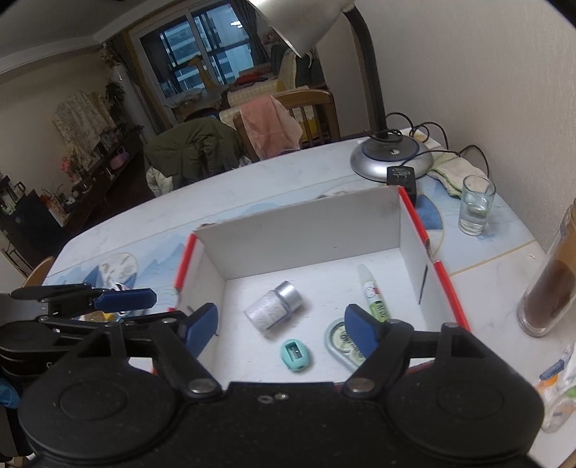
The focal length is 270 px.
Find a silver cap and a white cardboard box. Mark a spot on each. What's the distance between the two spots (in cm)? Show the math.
Silver cap: pixel (289, 295), depth ~ 33.0 cm
White cardboard box: pixel (298, 234), depth ~ 36.1 cm
Offset across the image ~ 7.8 cm
Depth offset = 36.1 - 33.0 = 3.1 cm
Straight-line distance = sqrt(offset across the image**2 + depth offset**2) = sqrt(7.8**2 + 3.1**2) = 8.4 cm
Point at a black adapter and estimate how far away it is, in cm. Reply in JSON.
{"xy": [401, 176], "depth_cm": 42.7}
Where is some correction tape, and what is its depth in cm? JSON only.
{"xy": [338, 341], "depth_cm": 29.1}
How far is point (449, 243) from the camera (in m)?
0.35
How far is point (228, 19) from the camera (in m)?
3.29
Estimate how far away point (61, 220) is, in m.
2.19
